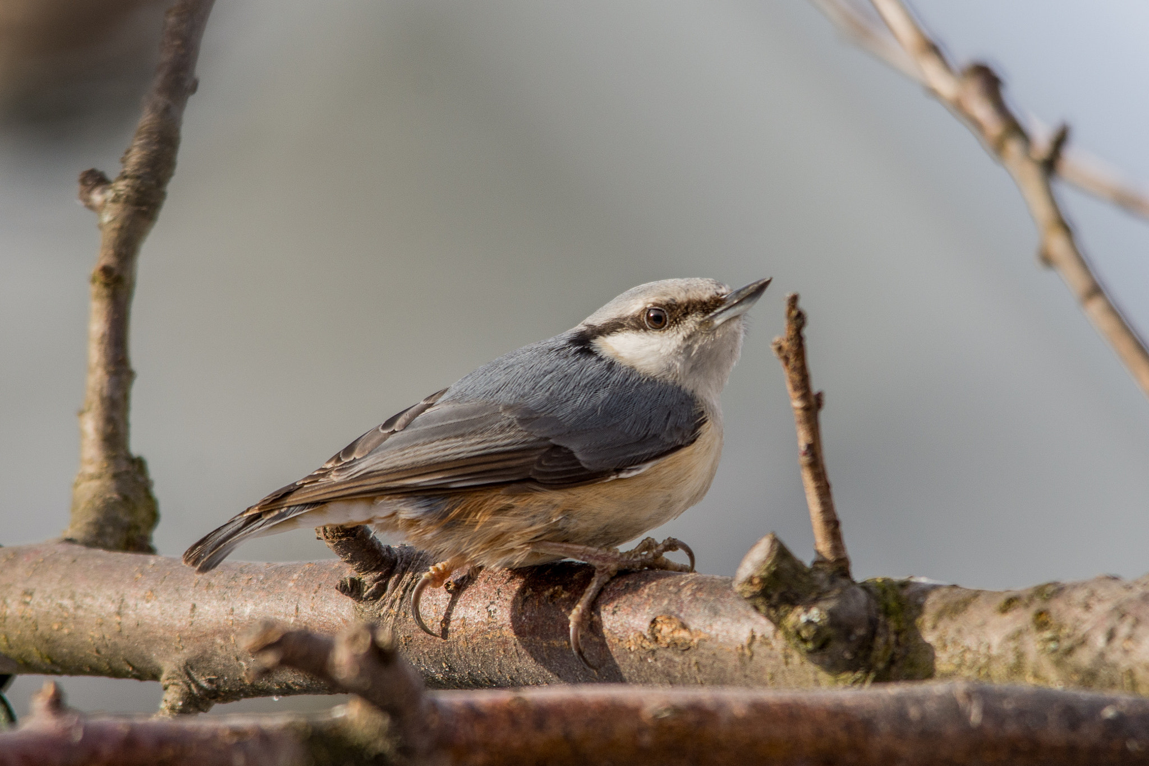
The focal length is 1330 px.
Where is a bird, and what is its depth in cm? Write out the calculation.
Location: (541, 448)
Edge pixels: (197, 567), (739, 351)
Size in the image = √((739 - 197)² + (567 - 351)²) = 583 px
Physical size ≈ 11.7 cm
Depth = focal length · physical size / size in the image = 1330 · 11.7 / 583 = 26.7 cm
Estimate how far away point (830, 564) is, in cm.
19.3
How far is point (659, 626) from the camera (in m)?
0.215
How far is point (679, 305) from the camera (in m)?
0.296
